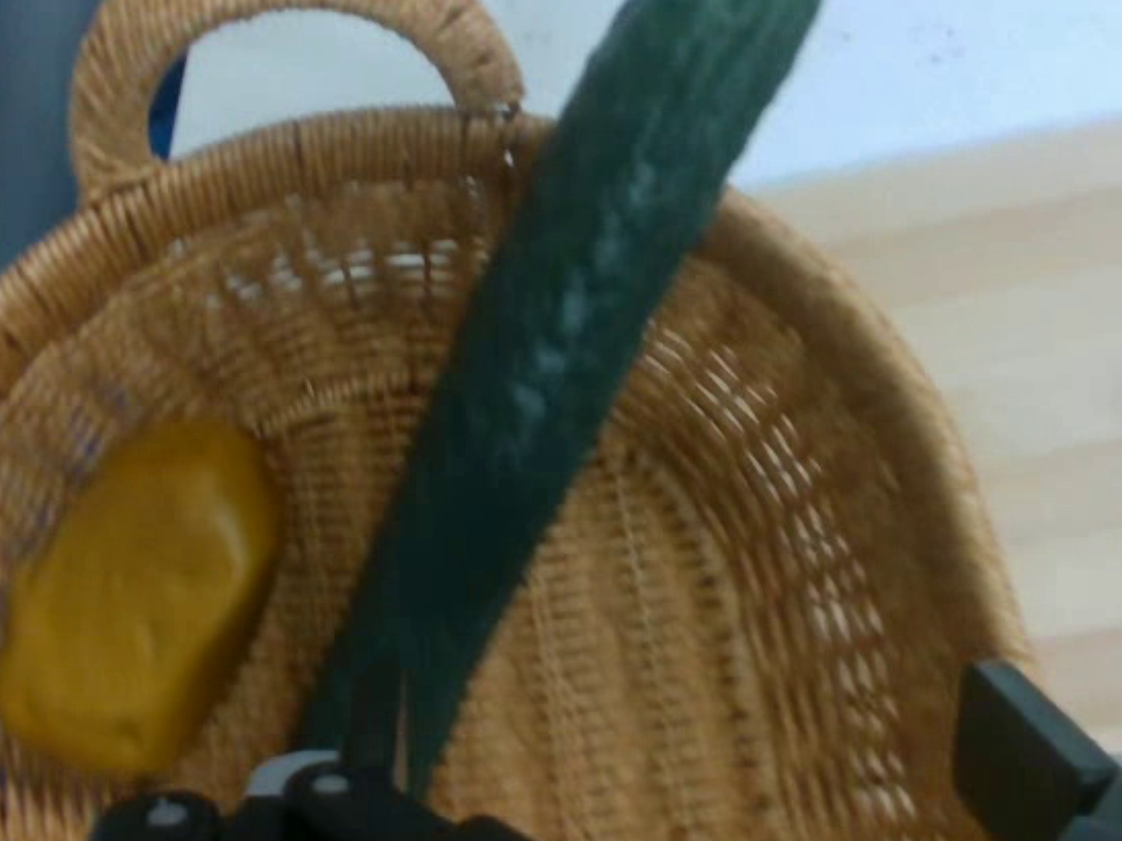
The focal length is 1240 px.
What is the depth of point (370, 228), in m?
0.329
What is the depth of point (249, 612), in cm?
32.4
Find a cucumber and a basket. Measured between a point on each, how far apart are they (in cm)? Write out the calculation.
Cucumber: at (686, 70), depth ≈ 24.4 cm
Basket: at (714, 696), depth ≈ 32.3 cm
Gap in the image plane ≈ 13.9 cm
Depth gap = 32.3 − 24.4 = 7.9 cm
Distance = √(gap in the image plane² + depth gap²) = √(13.9² + 7.9²) = 16.0 cm
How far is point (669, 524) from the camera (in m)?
0.337
